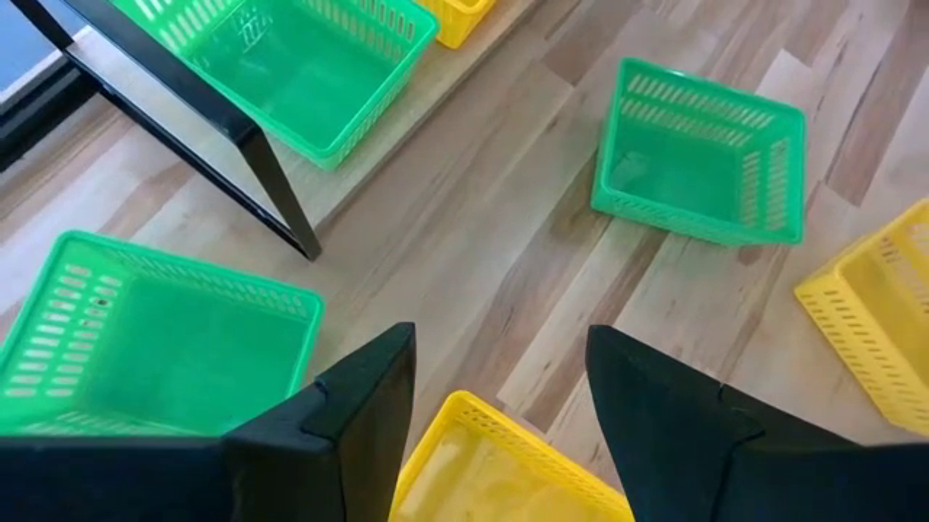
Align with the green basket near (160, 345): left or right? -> Left
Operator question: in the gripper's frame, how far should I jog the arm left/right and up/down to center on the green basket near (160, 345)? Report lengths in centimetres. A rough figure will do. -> 21 cm left / 10 cm down
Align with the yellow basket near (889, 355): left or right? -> Right
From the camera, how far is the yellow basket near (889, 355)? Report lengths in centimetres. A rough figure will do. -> 33 cm
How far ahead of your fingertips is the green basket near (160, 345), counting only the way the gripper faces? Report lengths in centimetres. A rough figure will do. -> 17 cm
